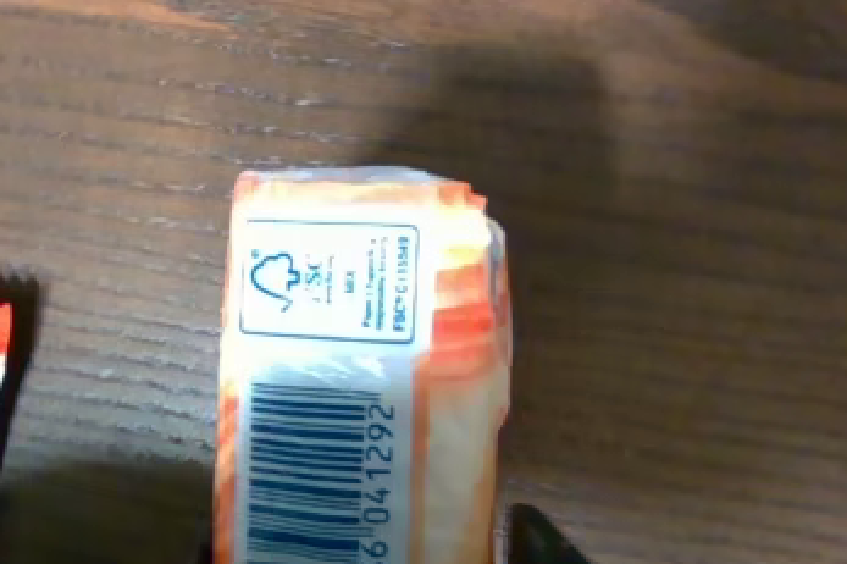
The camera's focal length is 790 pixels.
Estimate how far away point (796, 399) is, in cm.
11.5
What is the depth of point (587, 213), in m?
0.119
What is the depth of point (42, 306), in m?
0.132
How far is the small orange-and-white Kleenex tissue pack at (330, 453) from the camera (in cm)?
7.2
